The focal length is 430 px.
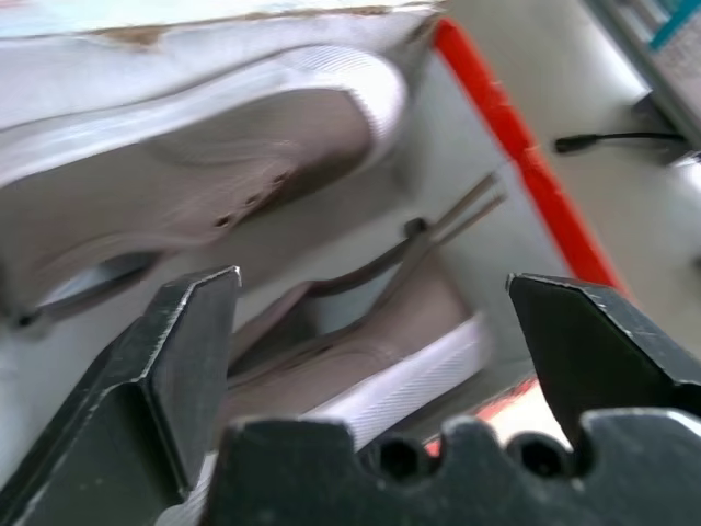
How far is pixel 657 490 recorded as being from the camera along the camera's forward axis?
1.74 inches

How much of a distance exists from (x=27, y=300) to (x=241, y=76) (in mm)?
108

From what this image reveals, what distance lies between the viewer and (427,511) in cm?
4.3

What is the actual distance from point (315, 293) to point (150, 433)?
0.501 ft

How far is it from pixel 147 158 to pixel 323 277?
104mm

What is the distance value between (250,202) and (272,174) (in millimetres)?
15

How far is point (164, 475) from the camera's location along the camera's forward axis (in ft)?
0.22

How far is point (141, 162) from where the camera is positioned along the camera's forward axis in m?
0.15

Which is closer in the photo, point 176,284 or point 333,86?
point 176,284

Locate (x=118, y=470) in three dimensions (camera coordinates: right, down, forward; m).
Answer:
(-0.031, 0.028, 0.058)

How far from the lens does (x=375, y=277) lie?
22.5 centimetres

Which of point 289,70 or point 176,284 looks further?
point 289,70

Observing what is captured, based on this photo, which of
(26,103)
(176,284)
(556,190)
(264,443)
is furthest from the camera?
(556,190)

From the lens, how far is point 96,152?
0.14m

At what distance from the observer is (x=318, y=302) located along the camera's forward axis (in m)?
0.21

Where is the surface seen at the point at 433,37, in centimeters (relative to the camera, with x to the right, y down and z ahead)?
(4.2, -10.7, 20.3)

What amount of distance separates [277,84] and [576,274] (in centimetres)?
14.0

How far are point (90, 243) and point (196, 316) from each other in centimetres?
9.9

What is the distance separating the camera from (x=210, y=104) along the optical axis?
0.504ft

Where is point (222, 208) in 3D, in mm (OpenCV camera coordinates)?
(-48, -21, 169)

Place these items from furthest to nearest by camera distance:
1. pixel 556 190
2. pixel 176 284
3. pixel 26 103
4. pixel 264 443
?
pixel 556 190, pixel 26 103, pixel 176 284, pixel 264 443

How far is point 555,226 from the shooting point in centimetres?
18.3
